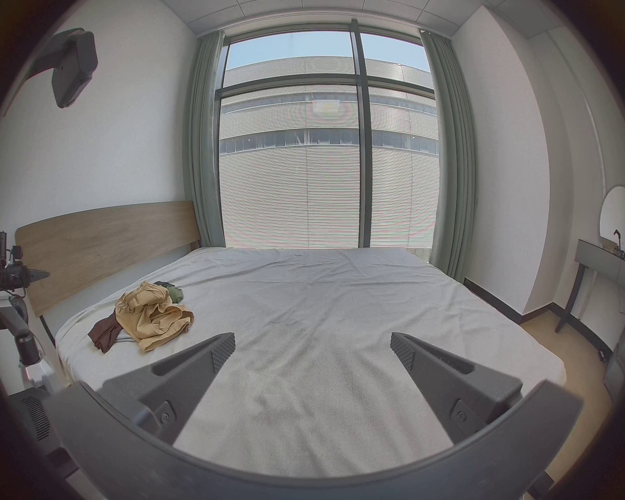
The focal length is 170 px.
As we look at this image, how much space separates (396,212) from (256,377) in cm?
156.5

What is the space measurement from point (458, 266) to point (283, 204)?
5.962ft

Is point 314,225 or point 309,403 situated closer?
point 309,403

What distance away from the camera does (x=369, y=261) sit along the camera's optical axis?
3.610 feet

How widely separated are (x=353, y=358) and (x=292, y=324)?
0.748ft

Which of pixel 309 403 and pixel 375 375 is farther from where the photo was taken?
pixel 375 375

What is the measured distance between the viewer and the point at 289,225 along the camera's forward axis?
1.579 meters

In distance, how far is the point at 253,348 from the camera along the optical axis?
43.1 centimetres

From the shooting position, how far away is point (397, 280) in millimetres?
812

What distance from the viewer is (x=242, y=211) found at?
1553mm

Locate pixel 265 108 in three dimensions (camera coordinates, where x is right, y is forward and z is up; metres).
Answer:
(-0.461, 1.318, 1.385)

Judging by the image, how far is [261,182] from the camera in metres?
1.490

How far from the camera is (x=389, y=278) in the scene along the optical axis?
0.836 meters

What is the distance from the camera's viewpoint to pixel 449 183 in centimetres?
119.0

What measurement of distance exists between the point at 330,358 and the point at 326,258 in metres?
0.830

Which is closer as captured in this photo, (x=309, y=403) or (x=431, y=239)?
(x=309, y=403)

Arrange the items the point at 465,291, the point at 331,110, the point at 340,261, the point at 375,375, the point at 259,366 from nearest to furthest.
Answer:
1. the point at 375,375
2. the point at 259,366
3. the point at 465,291
4. the point at 340,261
5. the point at 331,110

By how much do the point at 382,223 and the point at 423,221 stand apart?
1.388 ft

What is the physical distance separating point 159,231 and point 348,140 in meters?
1.781

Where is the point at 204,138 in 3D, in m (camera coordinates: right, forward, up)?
(-0.982, 1.199, 1.020)

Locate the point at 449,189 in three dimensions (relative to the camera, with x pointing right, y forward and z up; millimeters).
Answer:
(1235, 1205, 544)

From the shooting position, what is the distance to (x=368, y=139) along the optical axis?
124.8 cm

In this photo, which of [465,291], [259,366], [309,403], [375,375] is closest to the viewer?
[309,403]
